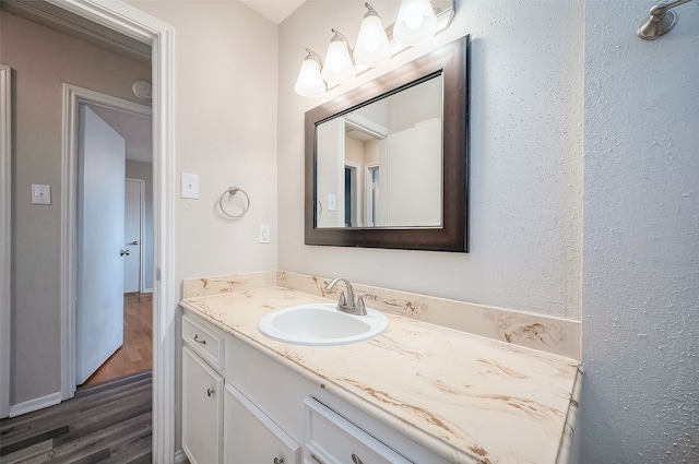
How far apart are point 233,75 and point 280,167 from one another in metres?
0.53

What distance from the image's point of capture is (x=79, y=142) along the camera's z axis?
5.85ft

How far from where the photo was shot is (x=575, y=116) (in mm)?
683

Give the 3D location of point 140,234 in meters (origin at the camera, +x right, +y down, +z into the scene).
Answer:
(-3.55, 0.04, 4.52)

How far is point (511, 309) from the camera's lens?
78 centimetres

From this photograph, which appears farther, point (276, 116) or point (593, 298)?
point (276, 116)

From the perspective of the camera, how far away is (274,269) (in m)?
1.63

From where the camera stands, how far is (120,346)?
8.06 feet

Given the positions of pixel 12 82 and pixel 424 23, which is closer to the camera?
pixel 424 23

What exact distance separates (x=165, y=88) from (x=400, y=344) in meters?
1.45

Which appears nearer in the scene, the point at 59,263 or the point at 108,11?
the point at 108,11

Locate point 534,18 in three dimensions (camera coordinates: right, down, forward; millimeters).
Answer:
(522, -604, 750)

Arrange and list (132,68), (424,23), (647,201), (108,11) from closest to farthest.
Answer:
(647,201)
(424,23)
(108,11)
(132,68)

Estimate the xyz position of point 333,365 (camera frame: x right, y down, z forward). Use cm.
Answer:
(-4, 32, 63)

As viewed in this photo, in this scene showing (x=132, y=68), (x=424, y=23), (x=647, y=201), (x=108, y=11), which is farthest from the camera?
(x=132, y=68)

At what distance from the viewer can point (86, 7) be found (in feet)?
3.41

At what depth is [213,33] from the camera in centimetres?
136

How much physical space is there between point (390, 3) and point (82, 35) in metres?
1.96

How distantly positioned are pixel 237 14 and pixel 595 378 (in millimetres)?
2098

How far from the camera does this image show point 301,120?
1.48m

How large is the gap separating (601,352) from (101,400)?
2.56 m

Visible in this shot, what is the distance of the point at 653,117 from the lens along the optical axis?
21.8 inches

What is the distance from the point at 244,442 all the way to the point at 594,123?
51.4 inches
